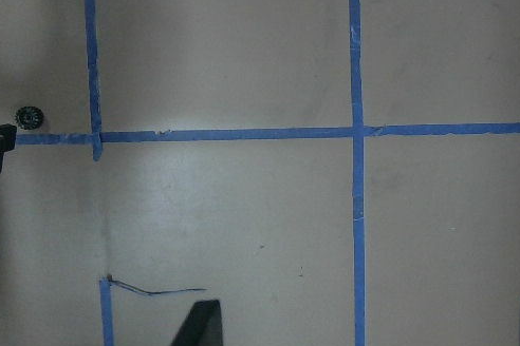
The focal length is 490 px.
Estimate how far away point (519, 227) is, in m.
0.479
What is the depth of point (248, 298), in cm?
48.5
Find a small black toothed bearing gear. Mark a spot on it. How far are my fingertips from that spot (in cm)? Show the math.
Where the fingertips would meet: at (368, 309), depth ~ 16.0 cm
Small black toothed bearing gear: at (28, 116), depth ~ 45.8 cm
Ahead = object depth - fingertip depth = 45.8 - 16.0 = 29.8 cm
Right of the fingertips ~ -29.6 cm
Down from the fingertips ~ -7.4 cm
Distance = sqrt(ahead**2 + right**2 + down**2) = sqrt(29.8**2 + (-29.6)**2 + (-7.4)**2) = 42.6 cm
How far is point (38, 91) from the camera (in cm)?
46.0
